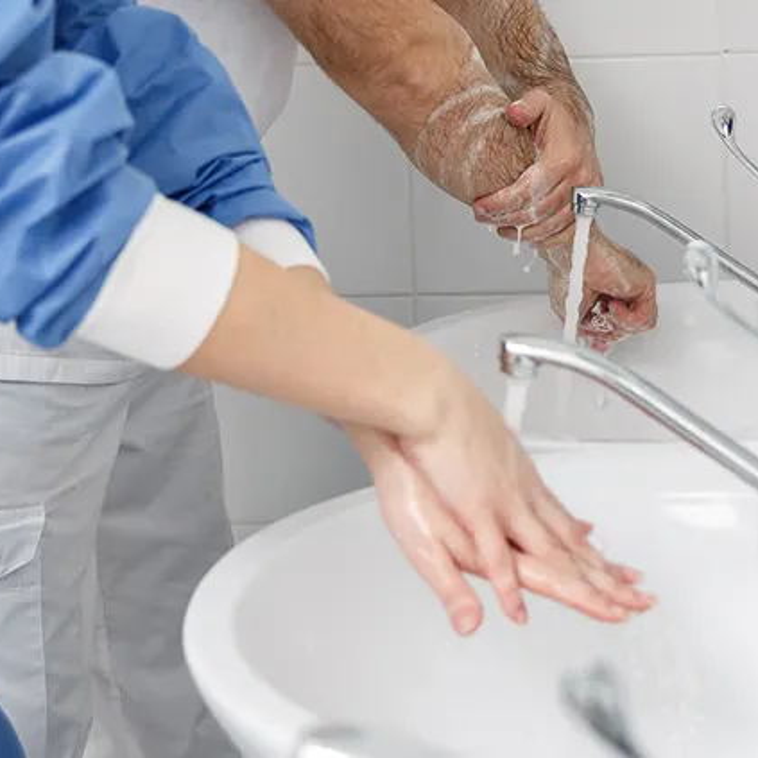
Quick one: the spot at pixel column 694, row 24 or the curved faucet spout located at column 687, row 235, which is farther out from the camera? Answer in JSON.
=> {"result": "spot at pixel column 694, row 24"}
Quick one: depth of the white knit cuff located at column 165, row 287 in cm? Answer in JSON.
=> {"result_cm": 102}
depth of the spot at pixel column 662, row 108
Use cm. Answer in JSON.
=> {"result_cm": 204}
distance from camera to the spot at pixel column 94, row 25 in cm? Answer in JSON.
=> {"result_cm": 122}
